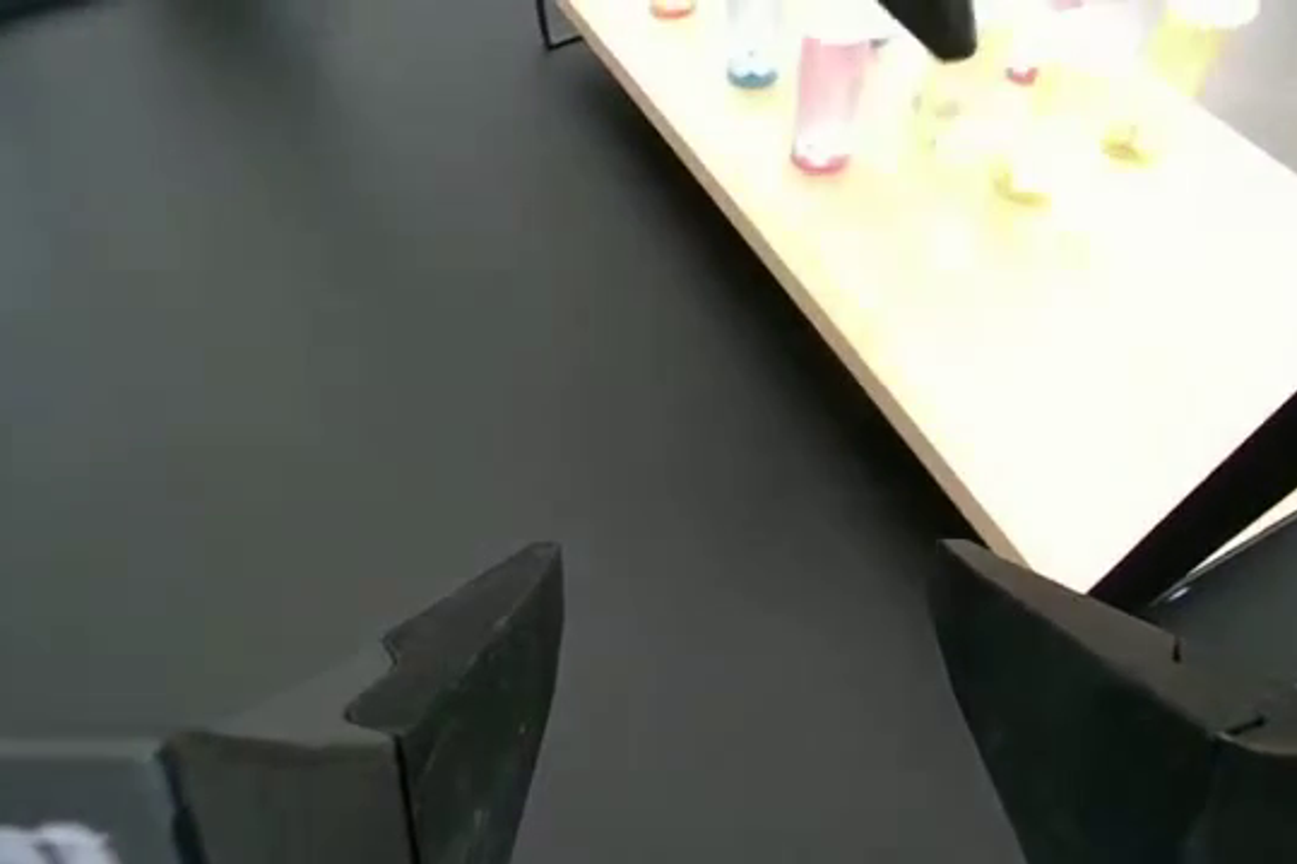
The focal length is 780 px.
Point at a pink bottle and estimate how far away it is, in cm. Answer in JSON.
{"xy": [836, 61], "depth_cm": 26.9}
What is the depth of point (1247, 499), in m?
0.140
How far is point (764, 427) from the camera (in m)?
0.298
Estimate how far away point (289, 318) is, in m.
0.334
